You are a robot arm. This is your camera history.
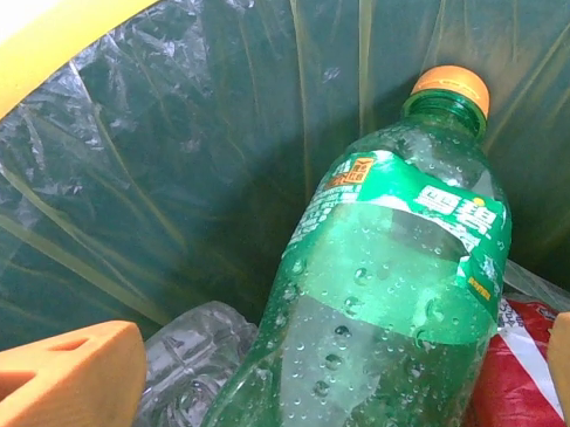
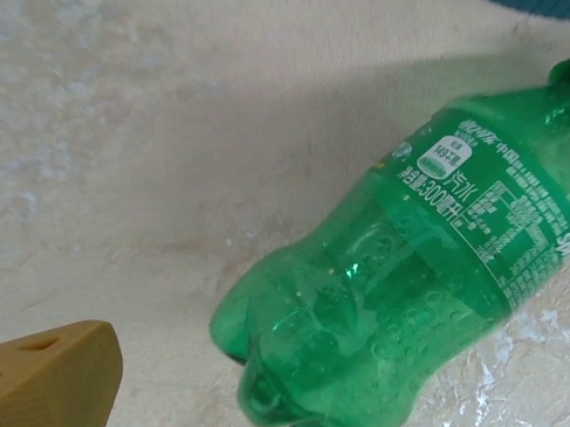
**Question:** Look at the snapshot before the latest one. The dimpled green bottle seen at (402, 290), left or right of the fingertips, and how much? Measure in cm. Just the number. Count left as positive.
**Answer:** -1.4

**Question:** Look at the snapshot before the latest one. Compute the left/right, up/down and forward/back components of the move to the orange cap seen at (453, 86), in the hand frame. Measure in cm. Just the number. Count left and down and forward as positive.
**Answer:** [-4.0, -2.7, 9.1]

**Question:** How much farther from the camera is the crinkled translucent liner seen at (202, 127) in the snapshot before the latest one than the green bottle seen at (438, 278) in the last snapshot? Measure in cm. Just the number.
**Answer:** 6.3

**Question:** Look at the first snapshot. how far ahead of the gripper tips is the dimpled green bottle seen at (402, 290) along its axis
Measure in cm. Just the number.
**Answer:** 1.4

